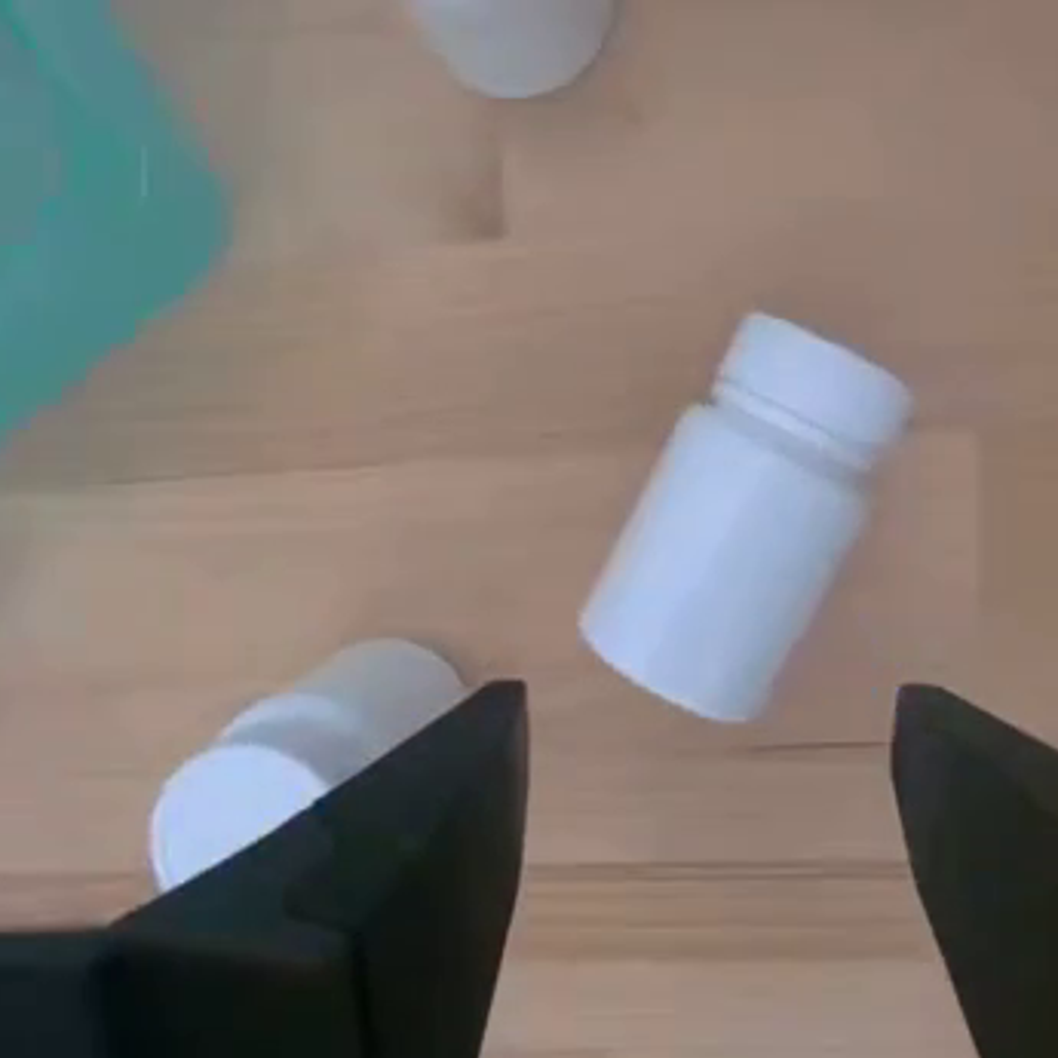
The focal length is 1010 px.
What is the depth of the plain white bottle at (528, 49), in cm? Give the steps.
True span: about 3.2 cm
Edge pixels: (433, 49), (599, 49)
Apparent span = 599 - 433 = 166 px
Distance = focal length * true span / apparent span = 1010 * 3.2 / 166 = 19.5 cm
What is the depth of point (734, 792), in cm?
22.0
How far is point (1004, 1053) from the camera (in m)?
0.081
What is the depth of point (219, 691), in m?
0.245
